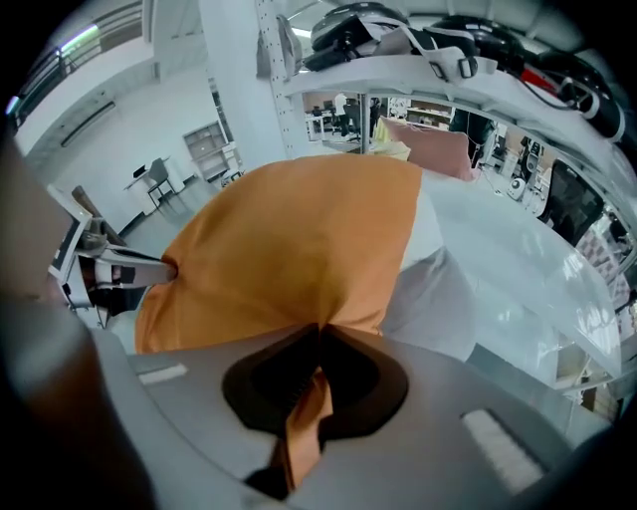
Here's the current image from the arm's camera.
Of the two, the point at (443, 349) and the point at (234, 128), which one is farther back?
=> point at (234, 128)
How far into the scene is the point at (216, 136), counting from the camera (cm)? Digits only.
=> 250
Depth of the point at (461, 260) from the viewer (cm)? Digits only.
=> 30
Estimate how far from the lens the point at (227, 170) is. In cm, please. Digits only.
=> 307
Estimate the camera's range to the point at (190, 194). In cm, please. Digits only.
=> 200
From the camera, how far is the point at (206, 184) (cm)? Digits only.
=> 217
